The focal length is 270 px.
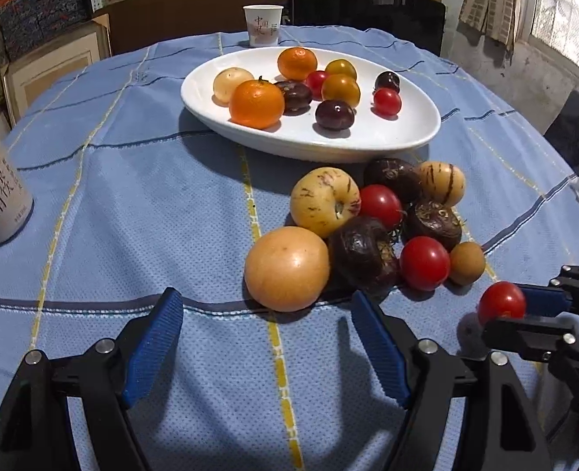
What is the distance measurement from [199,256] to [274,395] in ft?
0.286

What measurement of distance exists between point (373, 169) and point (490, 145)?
242 mm

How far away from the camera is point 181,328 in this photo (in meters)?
0.115

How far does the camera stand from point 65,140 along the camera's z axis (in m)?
0.217

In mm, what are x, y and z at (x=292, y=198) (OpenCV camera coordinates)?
(2, -21, 149)

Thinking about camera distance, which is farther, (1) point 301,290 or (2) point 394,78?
(2) point 394,78

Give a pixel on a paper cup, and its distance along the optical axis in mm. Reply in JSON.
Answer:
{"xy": [263, 26], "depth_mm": 369}

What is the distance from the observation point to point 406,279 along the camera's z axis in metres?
0.140

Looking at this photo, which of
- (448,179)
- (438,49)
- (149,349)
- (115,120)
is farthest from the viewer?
(438,49)

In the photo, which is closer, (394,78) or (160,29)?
(394,78)

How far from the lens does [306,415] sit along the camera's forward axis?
0.341ft

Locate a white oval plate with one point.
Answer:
[398, 139]

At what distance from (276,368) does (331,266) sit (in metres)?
0.055

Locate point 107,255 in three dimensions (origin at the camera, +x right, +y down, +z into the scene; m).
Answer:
(-0.113, 0.014, 0.142)

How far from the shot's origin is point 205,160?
0.202 metres

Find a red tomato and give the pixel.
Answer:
(501, 301)

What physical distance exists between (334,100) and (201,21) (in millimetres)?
1167

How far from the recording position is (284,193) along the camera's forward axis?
0.185m

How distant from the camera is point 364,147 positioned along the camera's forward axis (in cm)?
15.8

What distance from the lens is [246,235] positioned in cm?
16.2

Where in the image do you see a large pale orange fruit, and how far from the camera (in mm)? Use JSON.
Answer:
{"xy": [286, 268], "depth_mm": 120}
